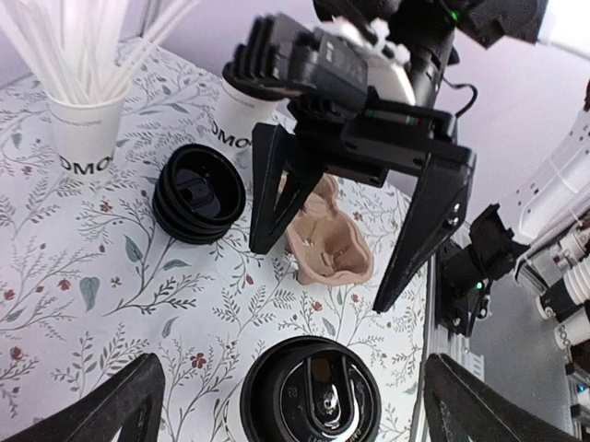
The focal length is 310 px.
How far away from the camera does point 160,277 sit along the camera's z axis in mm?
275

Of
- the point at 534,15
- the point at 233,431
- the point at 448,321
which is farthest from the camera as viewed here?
the point at 448,321

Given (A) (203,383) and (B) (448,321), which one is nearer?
(A) (203,383)

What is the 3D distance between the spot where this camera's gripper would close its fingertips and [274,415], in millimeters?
59

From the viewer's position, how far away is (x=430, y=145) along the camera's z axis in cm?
13.3

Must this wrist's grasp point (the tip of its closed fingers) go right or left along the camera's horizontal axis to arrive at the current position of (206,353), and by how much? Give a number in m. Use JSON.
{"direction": "left", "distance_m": 0.075}

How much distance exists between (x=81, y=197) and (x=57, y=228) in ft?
0.152

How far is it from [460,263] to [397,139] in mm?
375

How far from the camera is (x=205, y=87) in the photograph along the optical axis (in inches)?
20.04

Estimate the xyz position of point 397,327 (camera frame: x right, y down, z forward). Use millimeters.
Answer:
(132, 139, 363)

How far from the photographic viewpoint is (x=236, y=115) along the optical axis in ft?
1.233

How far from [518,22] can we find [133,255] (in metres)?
0.360

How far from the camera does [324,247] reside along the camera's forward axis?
1.275 ft

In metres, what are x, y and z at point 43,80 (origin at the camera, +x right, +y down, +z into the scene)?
(-0.209, -0.114, 0.189)

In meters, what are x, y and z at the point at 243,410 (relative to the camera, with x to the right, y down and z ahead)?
(-0.025, 0.100, 0.140)

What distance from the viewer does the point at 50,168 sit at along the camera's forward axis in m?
0.281

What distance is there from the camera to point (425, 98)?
0.533 feet

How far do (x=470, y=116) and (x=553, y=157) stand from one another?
0.242m

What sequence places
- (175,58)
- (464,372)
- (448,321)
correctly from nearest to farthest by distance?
(464,372), (448,321), (175,58)

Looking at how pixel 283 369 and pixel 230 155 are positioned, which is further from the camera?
pixel 230 155

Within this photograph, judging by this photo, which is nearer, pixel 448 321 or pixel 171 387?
pixel 171 387

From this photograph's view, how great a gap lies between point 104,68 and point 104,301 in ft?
0.728

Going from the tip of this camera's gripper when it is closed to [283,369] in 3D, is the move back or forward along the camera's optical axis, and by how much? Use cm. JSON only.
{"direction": "forward", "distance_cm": 5.7}

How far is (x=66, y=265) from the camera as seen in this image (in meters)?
0.235

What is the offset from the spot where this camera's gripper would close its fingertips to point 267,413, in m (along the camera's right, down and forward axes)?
(-0.013, 0.046, 0.041)

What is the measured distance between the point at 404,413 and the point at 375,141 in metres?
0.303

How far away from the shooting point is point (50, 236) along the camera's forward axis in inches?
9.49
